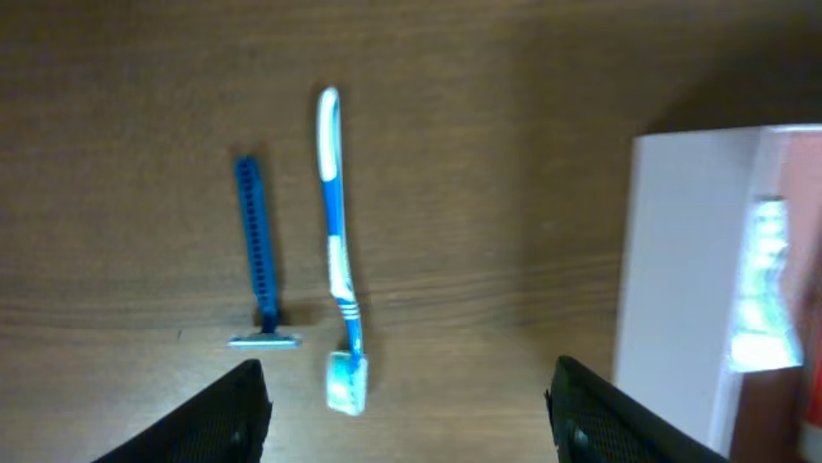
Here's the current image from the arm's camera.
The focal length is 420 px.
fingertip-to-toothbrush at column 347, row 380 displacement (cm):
left by 3.8, down by 11.7, forward by 11.5
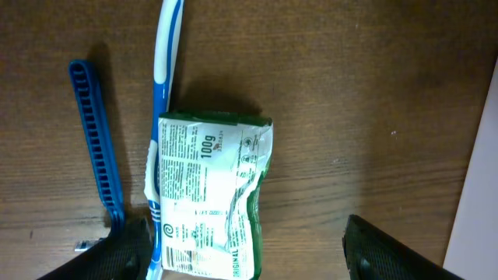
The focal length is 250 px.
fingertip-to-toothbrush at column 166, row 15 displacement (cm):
left by 4.0, up by 7.3, forward by 6.7
